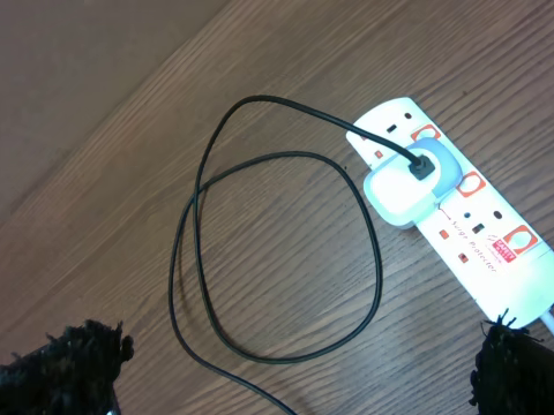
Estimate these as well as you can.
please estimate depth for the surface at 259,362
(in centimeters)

Maybe 35.4 cm.

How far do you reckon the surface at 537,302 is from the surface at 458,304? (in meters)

Roughly 0.058 m.

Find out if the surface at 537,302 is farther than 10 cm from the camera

yes

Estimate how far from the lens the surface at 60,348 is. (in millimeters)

The depth is 77 mm.

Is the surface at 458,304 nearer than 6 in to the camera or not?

no

